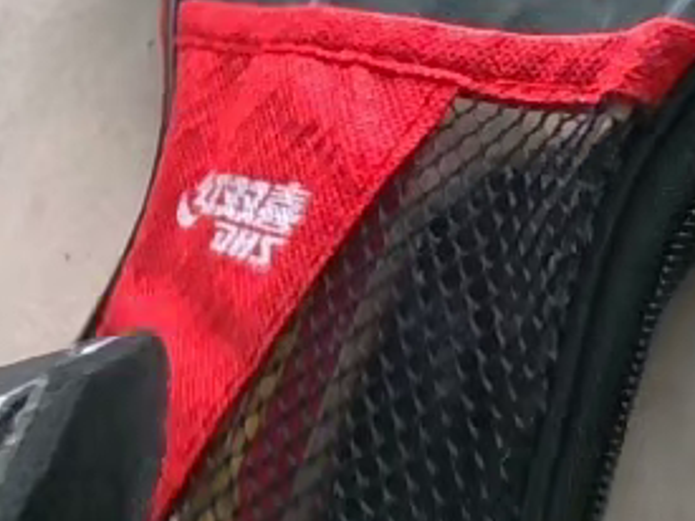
Operator: which of pixel (31,233) and pixel (94,428) does the camera see from farther away
Answer in a sentence.
Robot: Checking pixel (31,233) against pixel (94,428), the farther from the camera turns out to be pixel (31,233).
Operator: Checking: how far is pixel (585,474) from my camera right now? Answer in a sentence.
Robot: Pixel (585,474) is at a depth of 13.0 centimetres.
Operator: How far does pixel (395,512) lie from the point of view of this shot? Answer in a sentence.
Robot: Judging by eye, pixel (395,512) is 14.1 centimetres from the camera.
